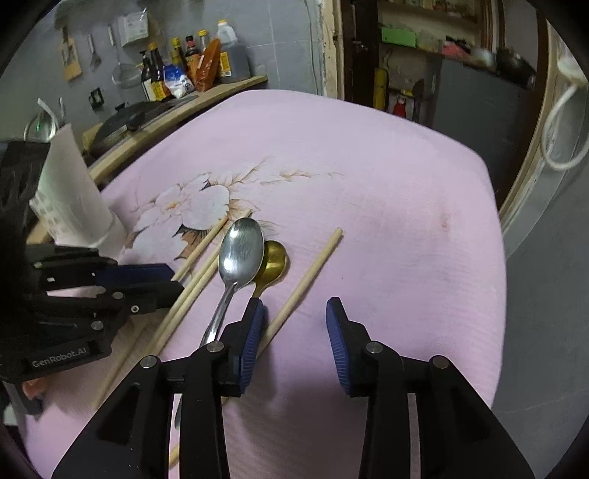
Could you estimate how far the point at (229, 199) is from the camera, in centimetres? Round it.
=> Approximately 19 cm
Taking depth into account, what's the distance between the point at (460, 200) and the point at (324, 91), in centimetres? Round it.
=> Approximately 64 cm
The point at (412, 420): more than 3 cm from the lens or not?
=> Yep
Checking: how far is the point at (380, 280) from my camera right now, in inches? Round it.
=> Approximately 5 in
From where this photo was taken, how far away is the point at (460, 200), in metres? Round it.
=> Approximately 0.16 m
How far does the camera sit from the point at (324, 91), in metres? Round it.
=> Approximately 0.60 m
